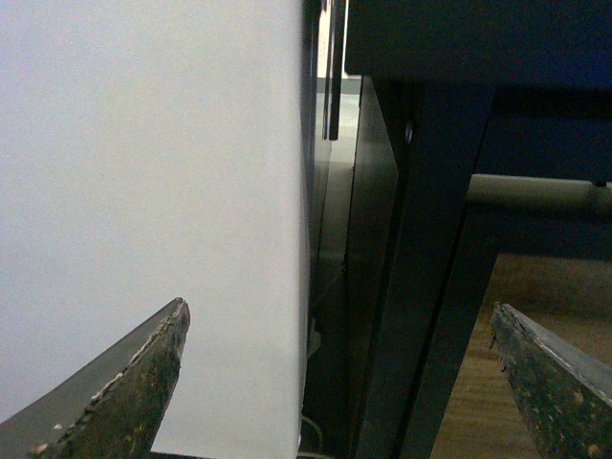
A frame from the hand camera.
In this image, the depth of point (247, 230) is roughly 26.2 centimeters.
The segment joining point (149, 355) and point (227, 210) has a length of 18.1 centimeters.
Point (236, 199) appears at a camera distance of 24.9 centimeters.
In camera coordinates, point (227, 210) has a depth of 25.5 centimeters.
